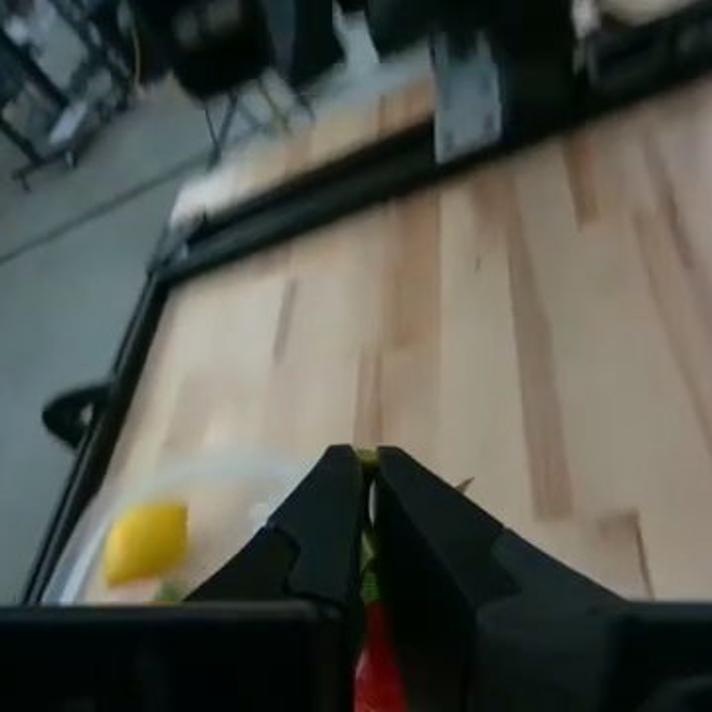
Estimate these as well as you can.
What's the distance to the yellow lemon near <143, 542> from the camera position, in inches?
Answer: 14.4in, roughly.
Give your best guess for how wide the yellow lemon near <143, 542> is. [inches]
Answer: Somewhere near 1.9in.
